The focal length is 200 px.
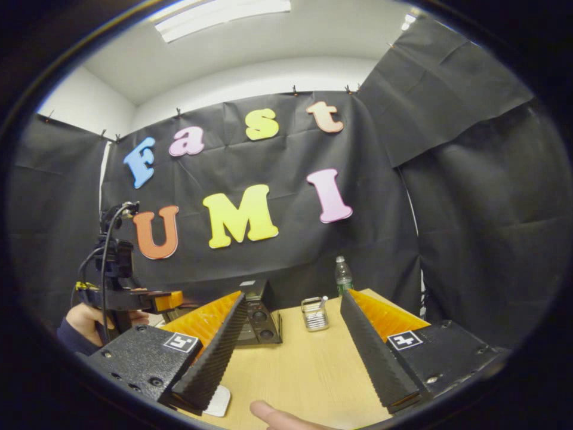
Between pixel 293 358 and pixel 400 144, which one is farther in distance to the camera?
pixel 400 144

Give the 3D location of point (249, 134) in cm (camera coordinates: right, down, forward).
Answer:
(-21.9, -53.1, 101.4)

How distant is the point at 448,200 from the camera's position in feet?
2.02

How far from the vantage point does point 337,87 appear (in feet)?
3.63

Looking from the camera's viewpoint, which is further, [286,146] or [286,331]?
[286,146]

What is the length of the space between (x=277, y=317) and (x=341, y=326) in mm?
216

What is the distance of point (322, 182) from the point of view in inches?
37.87

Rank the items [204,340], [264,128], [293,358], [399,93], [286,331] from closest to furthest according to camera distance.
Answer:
1. [204,340]
2. [293,358]
3. [286,331]
4. [399,93]
5. [264,128]

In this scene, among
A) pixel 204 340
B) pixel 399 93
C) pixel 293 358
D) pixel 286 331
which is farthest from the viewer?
pixel 399 93

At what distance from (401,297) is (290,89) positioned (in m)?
1.67

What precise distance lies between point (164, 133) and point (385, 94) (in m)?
1.39

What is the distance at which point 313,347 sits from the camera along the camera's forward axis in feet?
1.35

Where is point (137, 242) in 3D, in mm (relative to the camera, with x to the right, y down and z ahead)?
(-794, 160, 781)

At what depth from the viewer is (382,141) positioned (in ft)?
3.21

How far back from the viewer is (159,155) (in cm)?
92.0

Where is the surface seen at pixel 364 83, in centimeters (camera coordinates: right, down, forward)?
(52.7, -103.1, 93.1)

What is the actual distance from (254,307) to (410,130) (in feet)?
3.53

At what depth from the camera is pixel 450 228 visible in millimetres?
622

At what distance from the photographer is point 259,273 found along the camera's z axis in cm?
88.1

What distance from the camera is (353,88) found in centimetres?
110.3

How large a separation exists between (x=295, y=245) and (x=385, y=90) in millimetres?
1143

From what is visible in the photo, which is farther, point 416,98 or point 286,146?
point 286,146

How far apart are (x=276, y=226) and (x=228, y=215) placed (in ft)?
0.82
